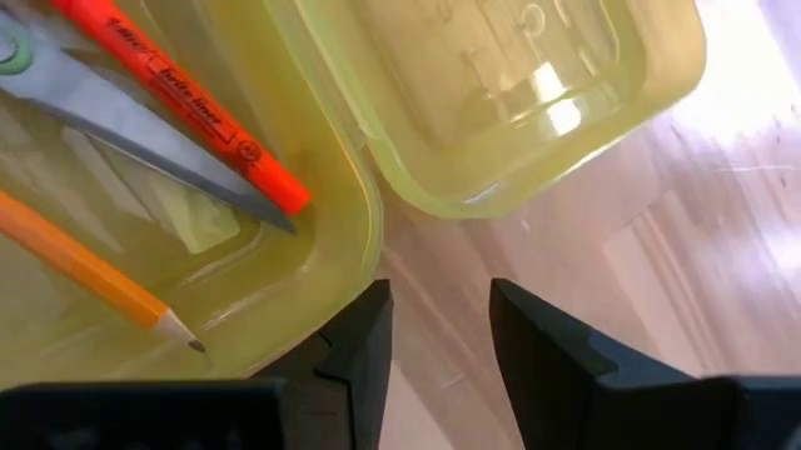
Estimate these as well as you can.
In which lateral direction, left or right, does the orange pencil at x=48, y=243 sit relative to the gripper? Answer in a sentence. The orange pencil at x=48, y=243 is positioned to the gripper's left.
What distance separates the orange pencil at x=48, y=243 from the camera? Answer in a sentence. The image puts the orange pencil at x=48, y=243 at a depth of 3.7 inches.
